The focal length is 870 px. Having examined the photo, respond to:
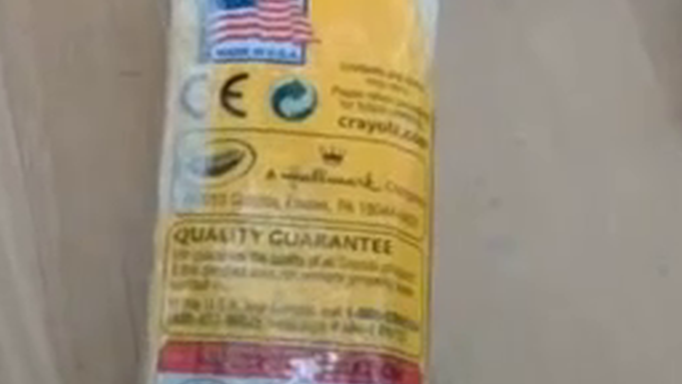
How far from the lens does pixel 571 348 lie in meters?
0.106

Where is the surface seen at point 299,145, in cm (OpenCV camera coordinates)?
(-0.5, -0.5, 9.9)

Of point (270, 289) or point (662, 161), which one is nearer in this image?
point (270, 289)

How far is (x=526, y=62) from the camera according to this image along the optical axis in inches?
4.59

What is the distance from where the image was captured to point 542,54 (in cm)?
11.7

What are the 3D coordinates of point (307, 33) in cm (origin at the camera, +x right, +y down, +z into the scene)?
(-0.4, -1.8, 10.3)

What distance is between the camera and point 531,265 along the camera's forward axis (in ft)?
0.354

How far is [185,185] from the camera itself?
9.6 cm

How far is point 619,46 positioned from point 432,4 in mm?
27

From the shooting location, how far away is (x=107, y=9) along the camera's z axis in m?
0.107

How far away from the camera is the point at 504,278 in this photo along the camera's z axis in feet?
0.350

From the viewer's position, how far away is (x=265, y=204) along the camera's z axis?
0.315 ft

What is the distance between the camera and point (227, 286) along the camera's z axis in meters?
0.093

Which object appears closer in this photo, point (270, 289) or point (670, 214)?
point (270, 289)

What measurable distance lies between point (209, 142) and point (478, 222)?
0.113ft

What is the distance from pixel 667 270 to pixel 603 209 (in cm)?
1.1

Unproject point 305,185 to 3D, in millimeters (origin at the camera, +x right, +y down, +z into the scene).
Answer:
(-4, -1, 97)

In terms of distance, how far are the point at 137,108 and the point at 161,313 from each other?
27 millimetres

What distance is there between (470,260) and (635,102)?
3.1 cm

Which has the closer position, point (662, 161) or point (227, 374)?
point (227, 374)
